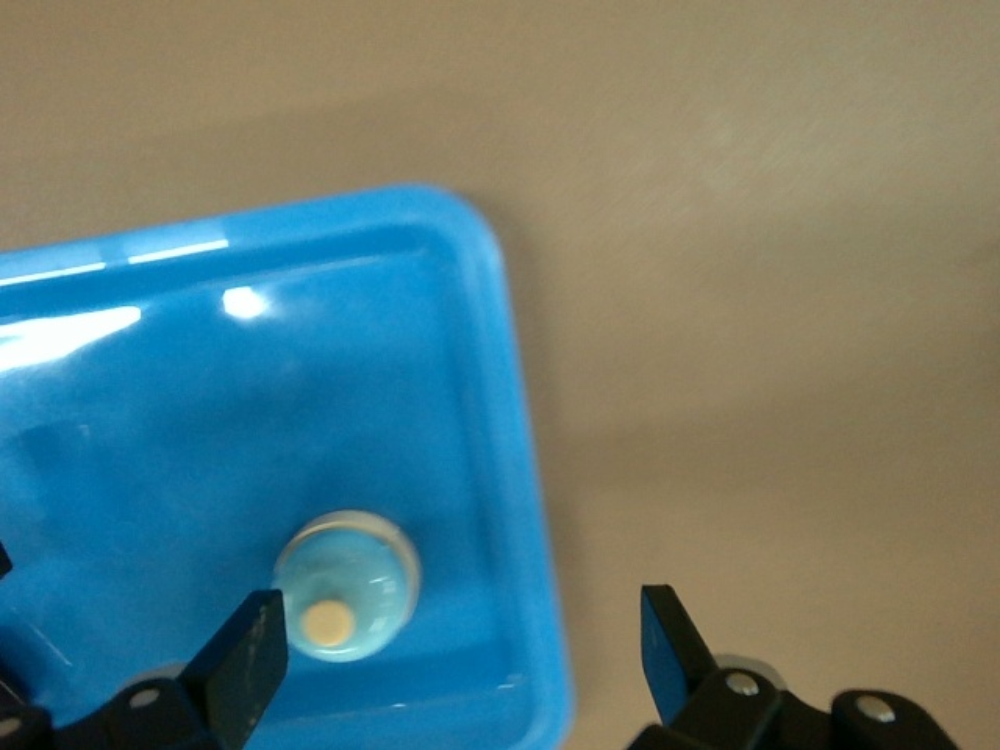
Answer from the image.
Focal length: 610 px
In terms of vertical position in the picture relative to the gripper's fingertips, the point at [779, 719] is further down.
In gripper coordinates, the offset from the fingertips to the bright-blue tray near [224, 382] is 11 centimeters to the left, 4 centimeters up and 12 centimeters forward.
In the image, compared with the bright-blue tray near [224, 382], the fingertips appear lower.
